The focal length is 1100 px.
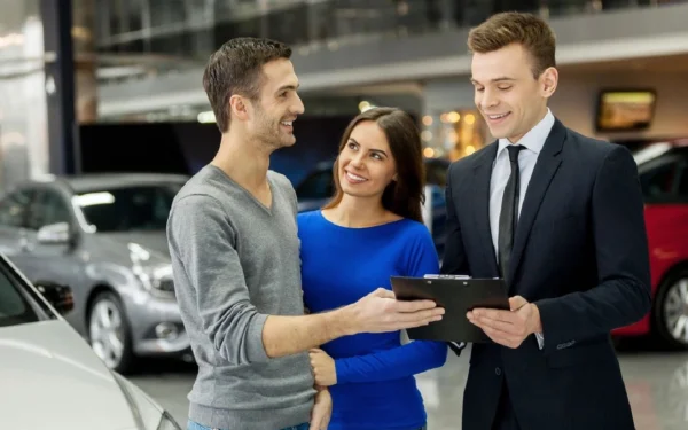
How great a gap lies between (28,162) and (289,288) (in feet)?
51.2

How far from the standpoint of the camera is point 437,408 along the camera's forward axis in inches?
261

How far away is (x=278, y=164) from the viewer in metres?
11.4

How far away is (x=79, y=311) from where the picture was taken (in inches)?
323

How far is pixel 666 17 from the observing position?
47.4ft

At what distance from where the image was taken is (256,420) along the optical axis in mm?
2318

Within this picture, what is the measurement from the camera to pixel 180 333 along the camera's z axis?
7535 mm

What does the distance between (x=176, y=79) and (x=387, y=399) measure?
1949 centimetres

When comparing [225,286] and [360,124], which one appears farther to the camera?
[360,124]

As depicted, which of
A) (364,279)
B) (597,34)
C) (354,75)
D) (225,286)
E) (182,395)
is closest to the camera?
(225,286)

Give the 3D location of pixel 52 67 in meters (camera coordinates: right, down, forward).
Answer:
(-3.08, -1.56, 11.62)

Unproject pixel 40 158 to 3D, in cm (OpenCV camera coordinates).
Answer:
(-469, -87, 1703)

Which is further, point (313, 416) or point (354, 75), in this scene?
point (354, 75)

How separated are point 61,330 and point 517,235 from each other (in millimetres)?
1823

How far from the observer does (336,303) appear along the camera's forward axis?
105 inches

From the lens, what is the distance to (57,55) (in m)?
11.5

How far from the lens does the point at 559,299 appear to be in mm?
2322

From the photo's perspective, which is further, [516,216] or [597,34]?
[597,34]

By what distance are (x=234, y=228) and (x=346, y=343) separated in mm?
555

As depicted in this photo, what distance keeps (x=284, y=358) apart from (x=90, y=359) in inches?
47.3

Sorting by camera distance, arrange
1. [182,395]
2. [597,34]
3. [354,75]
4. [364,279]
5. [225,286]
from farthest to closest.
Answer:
[354,75] → [597,34] → [182,395] → [364,279] → [225,286]

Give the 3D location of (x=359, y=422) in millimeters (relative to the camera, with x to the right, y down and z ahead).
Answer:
(38, 503, 2668)

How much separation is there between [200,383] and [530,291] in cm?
74
